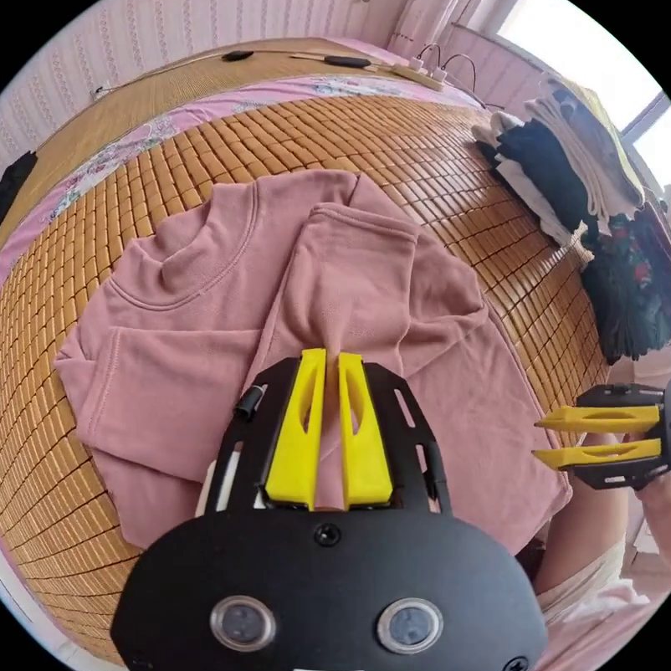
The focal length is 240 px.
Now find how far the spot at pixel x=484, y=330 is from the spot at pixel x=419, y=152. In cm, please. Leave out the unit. 35.2
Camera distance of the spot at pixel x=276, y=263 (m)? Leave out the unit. 0.225
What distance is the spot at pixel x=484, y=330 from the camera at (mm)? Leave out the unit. 246
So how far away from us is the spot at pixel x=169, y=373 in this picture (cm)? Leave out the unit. 18.1
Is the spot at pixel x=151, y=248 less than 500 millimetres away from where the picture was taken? yep
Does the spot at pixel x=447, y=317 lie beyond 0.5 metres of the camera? nope
